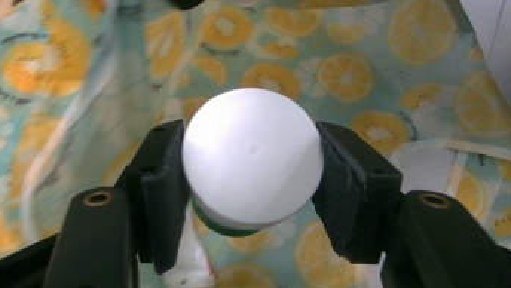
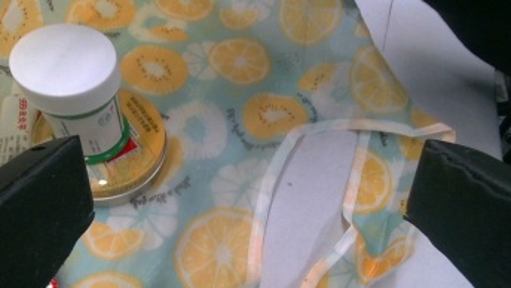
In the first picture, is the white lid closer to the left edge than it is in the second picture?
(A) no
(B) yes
(A)
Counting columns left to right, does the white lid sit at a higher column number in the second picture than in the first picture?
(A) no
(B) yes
(A)
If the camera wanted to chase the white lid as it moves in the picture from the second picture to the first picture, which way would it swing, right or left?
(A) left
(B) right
(B)
